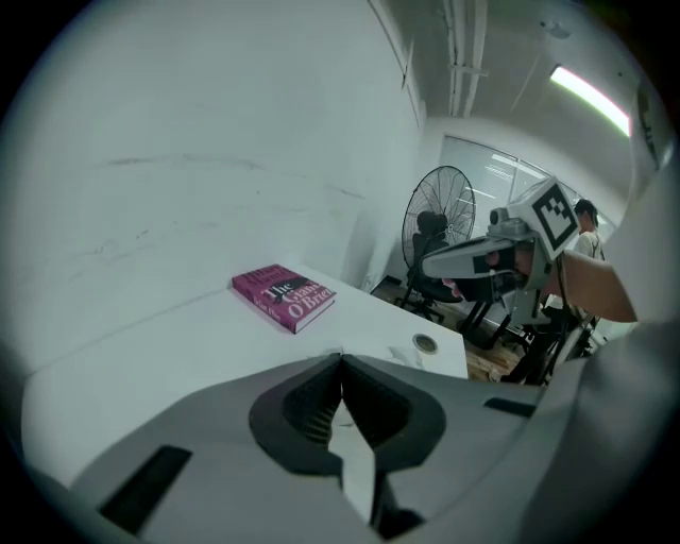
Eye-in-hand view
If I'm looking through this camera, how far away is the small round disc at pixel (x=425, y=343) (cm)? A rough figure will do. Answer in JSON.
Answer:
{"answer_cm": 35}
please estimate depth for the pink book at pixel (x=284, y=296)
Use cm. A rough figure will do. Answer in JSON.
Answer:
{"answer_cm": 37}
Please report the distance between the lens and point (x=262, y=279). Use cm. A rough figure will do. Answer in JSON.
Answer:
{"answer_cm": 42}
